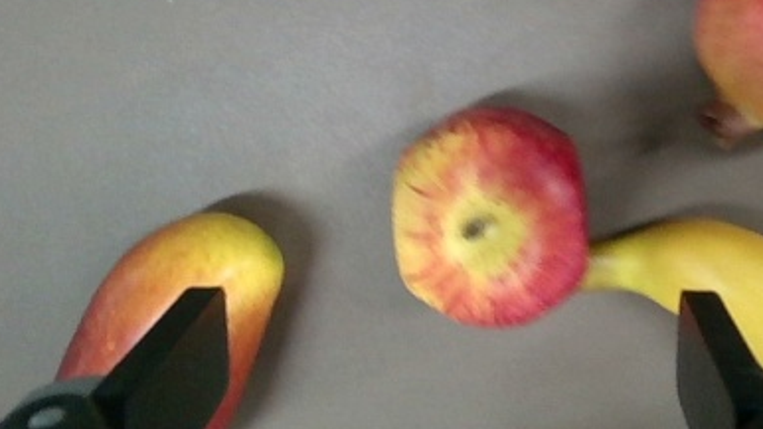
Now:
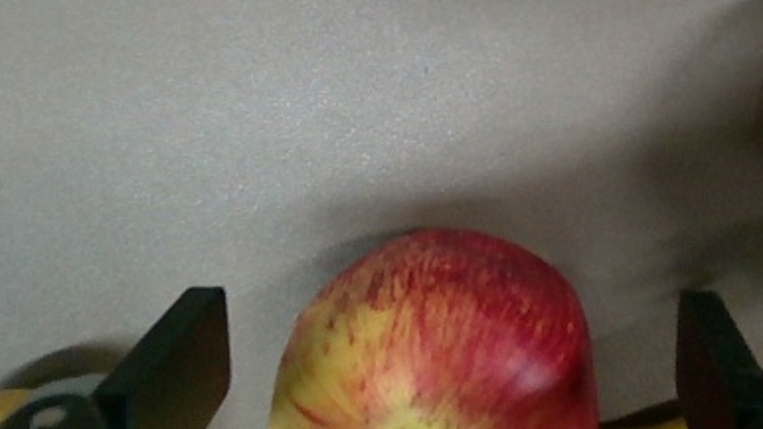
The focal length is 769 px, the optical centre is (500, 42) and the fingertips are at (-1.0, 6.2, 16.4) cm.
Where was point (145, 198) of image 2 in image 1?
[285, 93]
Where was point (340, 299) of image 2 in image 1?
[430, 135]
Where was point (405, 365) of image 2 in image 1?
[473, 163]
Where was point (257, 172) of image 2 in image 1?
[362, 76]
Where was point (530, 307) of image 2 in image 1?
[547, 137]
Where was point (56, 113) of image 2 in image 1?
[223, 37]
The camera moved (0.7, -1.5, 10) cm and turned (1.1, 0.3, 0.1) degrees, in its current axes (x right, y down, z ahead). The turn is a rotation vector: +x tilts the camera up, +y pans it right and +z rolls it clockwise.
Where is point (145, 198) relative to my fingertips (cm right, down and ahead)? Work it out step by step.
Same point in image 1: (285, 93)
Lens distortion: small
Corrected for the turn = (285, 93) rotated by (-1.1, -0.3, -0.1) degrees = (280, 108)
Parallax in x = 280 - 145 = 135 px
Pixels from centre = 280 - 500 = -220 px
Depth = (focal length × move right - pixels from centre × move ahead) / parallax = (769 × 0.7 - (-220) × 10) / 135 = (538.3 - (-2200)) / 135 = 2738.3 / 135 = 20.3 cm
Right of the camera ≈ -9.5 cm
Down from the camera ≈ 4.2 cm
From the fingertips = (right, down, depth) - fingertips = (-9.5, 4.2, 20.3) - (-1.0, 6.2, 16.4) = (-8.5, -2.0, 3.9) cm
Between the fingers? no
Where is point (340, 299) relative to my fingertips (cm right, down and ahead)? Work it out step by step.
Same point in image 1: (430, 135)
Lens distortion: small
Corrected for the turn = (430, 135) rotated by (-1.1, -0.3, -0.1) degrees = (426, 150)
Parallax in y = 150 - 299 = -149 px
Pixels from centre = 150 - 42 = 108 px
Depth = (focal length × move down - pixels from centre × move ahead) / parallax = (769 × (-1.5) - 108 × 10) / (-149) = (-1153.5 - 1080) / (-149) = -2233.5 / (-149) = 15.0 cm
Right of the camera = (x - centre x) × depth / focal length = (340 - 500) × 15.0 / 769 = -3.1 cm
Down from the camera = (y - centre y) × depth / focal length = (299 - 42) × 15.0 / 769 = 5.0 cm
From the fingertips = (right, down, depth) - fingertips = (-3.1, 5.0, 15.0) - (-1.0, 6.2, 16.4) = (-2.1, -1.2, -1.4) cm
Between the fingers? maybe
